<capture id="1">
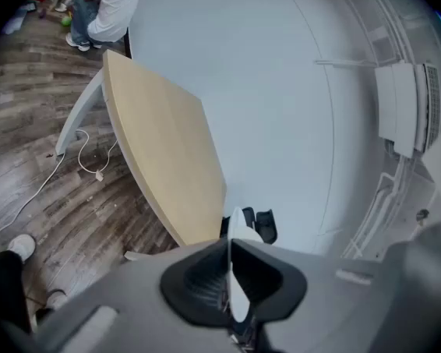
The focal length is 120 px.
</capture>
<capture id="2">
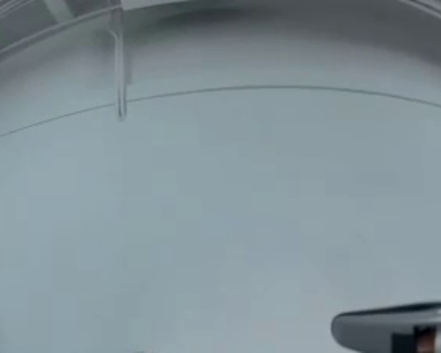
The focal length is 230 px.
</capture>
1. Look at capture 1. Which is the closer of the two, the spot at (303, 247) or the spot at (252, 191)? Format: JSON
{"value": "spot at (252, 191)"}
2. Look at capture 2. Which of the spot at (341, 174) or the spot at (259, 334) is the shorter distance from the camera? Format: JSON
{"value": "spot at (259, 334)"}
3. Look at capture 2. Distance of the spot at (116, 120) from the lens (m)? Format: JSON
{"value_m": 1.23}
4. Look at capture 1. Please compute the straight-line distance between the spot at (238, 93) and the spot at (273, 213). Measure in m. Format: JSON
{"value_m": 1.51}
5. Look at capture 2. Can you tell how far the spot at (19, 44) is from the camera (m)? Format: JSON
{"value_m": 1.51}
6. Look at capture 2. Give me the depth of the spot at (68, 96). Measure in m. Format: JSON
{"value_m": 1.33}
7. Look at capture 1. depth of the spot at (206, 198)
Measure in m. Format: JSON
{"value_m": 0.75}
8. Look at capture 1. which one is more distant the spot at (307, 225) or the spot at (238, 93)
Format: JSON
{"value": "spot at (307, 225)"}
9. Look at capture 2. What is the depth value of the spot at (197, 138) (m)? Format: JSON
{"value_m": 1.18}
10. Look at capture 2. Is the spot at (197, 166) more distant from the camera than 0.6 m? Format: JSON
{"value": true}
